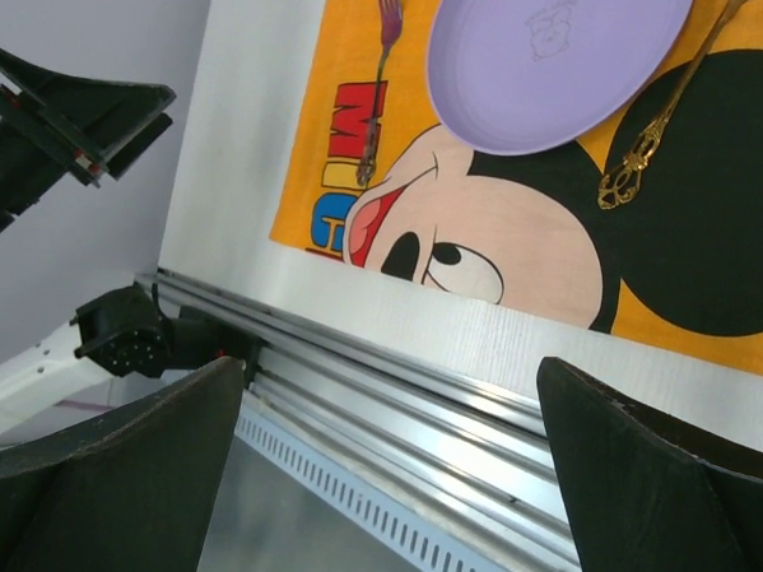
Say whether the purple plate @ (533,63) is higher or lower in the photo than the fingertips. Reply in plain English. In the photo, the purple plate @ (533,63) appears higher than the fingertips.
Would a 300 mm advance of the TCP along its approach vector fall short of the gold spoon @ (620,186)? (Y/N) N
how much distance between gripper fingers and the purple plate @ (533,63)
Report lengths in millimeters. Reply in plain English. I'd put it at 308 mm.
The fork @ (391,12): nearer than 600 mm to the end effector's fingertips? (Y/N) Y
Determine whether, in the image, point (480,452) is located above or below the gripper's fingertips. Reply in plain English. In the image, point (480,452) is below the gripper's fingertips.
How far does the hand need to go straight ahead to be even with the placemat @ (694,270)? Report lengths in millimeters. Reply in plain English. Approximately 114 mm.
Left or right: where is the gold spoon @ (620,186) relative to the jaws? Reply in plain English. Right, as far as I can tell.
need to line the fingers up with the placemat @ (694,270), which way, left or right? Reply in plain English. Looks like right.
